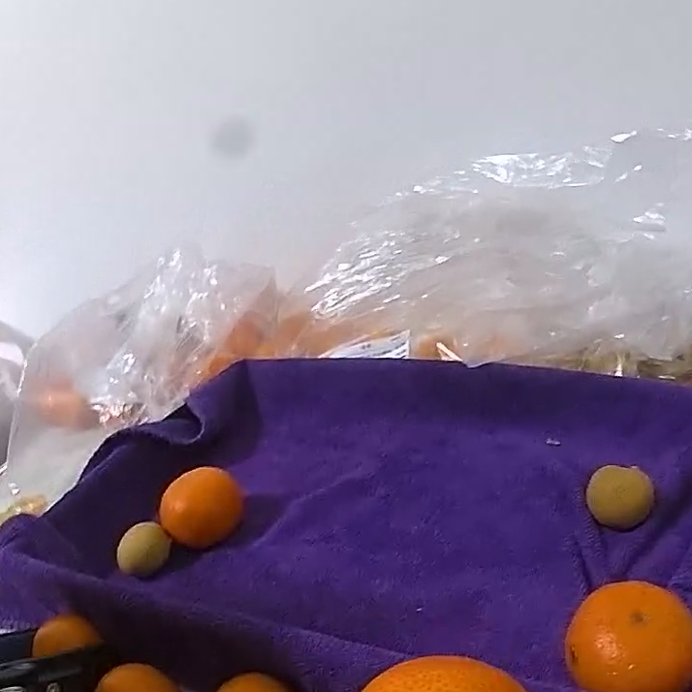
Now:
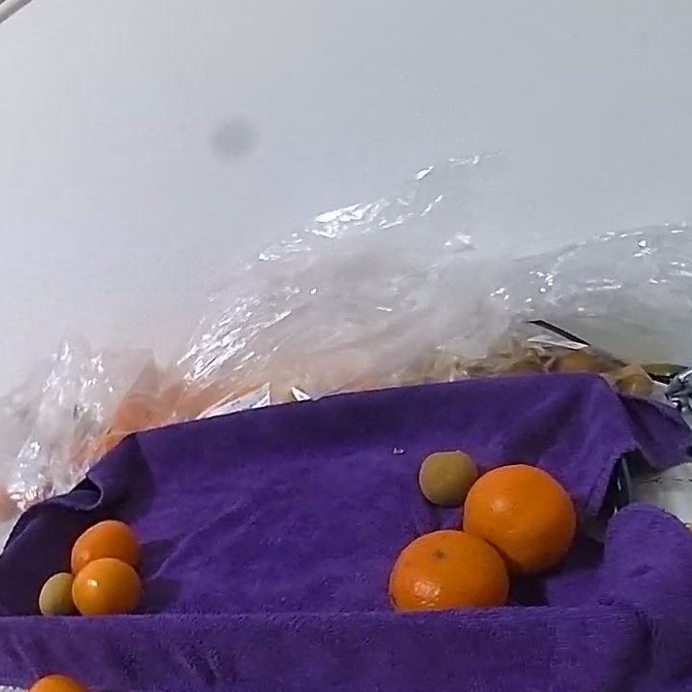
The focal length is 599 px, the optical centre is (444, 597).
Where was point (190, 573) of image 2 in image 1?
[304, 547]
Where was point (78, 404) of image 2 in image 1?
[183, 317]
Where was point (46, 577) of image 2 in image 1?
[128, 524]
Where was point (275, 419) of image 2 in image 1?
[414, 376]
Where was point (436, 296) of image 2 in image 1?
[615, 274]
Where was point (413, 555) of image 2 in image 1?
[604, 611]
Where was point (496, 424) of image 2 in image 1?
[668, 437]
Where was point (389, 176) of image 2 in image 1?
[573, 130]
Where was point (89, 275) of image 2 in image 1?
[212, 178]
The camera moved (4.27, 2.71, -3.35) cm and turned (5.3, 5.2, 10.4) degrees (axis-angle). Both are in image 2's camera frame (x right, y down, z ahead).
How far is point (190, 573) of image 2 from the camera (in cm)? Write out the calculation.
Match in image 1: (304, 547)
Lens distortion: too large to triangulate
Estimated depth ≈ 27.7 cm
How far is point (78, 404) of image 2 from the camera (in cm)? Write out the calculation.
Match in image 1: (183, 317)
Lens distortion: too large to triangulate
Estimated depth ≈ 38.5 cm
